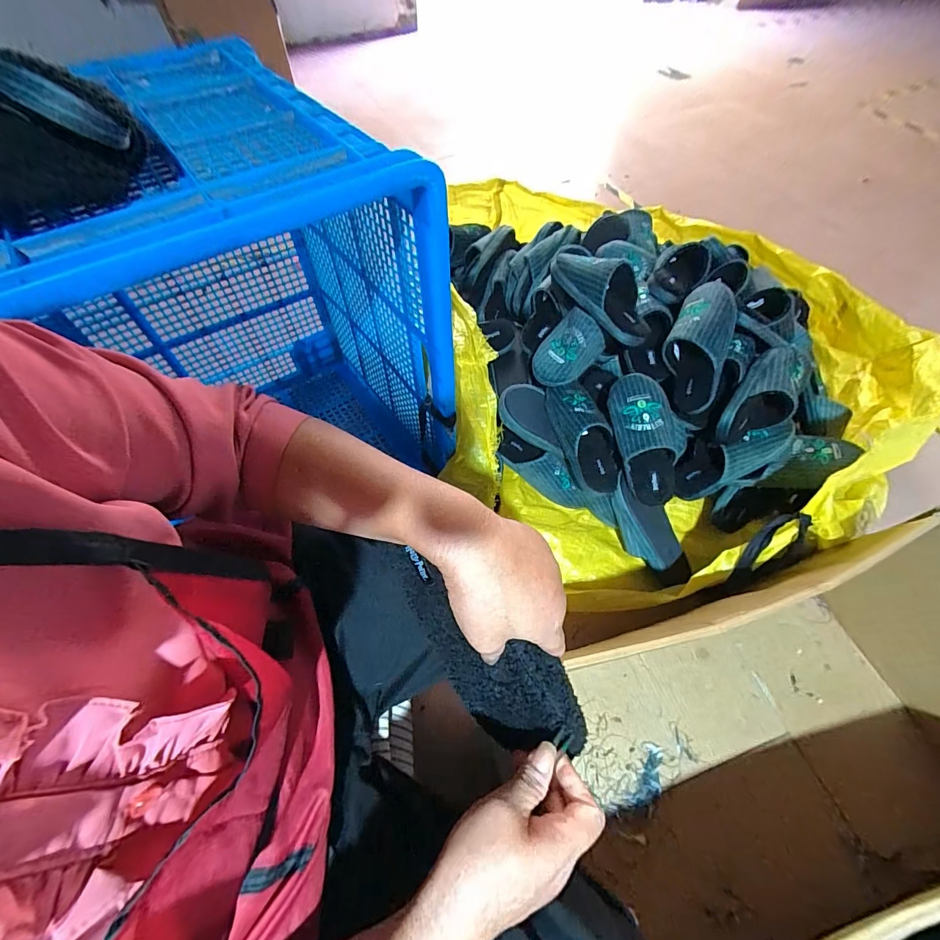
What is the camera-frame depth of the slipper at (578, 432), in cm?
83.3
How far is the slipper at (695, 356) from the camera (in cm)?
80.3
